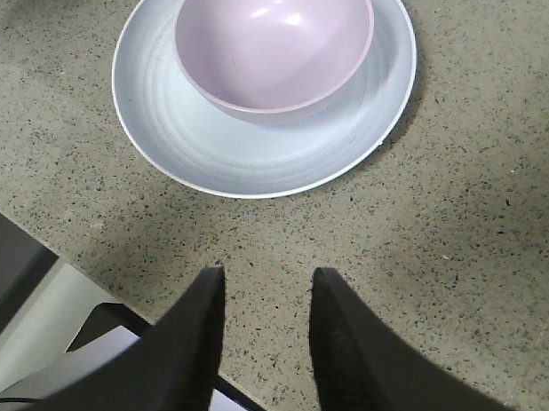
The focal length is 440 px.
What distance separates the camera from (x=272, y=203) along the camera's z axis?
0.300 meters

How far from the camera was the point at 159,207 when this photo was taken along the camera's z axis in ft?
1.015

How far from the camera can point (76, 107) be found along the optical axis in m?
0.347

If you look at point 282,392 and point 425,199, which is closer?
point 282,392

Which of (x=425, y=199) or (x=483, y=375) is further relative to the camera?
(x=425, y=199)

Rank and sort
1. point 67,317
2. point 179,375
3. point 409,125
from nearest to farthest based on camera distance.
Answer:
point 179,375 → point 409,125 → point 67,317

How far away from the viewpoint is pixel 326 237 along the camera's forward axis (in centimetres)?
28.7

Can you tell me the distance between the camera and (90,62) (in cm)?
36.1

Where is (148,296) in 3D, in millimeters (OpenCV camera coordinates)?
(-82, 59, 290)

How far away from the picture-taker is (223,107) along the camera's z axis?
26.9 centimetres

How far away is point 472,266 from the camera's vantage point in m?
0.271

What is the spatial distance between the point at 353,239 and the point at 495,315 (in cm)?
9.2

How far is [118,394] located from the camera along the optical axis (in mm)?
62

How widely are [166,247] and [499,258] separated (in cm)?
21.2

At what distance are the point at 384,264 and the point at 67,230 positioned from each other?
22.1 cm

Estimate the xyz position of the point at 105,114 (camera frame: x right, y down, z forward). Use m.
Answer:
(-0.133, -0.072, 0.342)

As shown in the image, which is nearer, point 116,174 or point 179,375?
point 179,375

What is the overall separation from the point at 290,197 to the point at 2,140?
23.6cm

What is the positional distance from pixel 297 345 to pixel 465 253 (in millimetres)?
118

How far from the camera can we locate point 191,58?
0.965 ft

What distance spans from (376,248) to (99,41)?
0.284m

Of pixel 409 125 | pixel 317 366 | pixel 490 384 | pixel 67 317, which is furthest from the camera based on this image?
pixel 67 317

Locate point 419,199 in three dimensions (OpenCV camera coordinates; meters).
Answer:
(0.095, -0.004, 0.289)
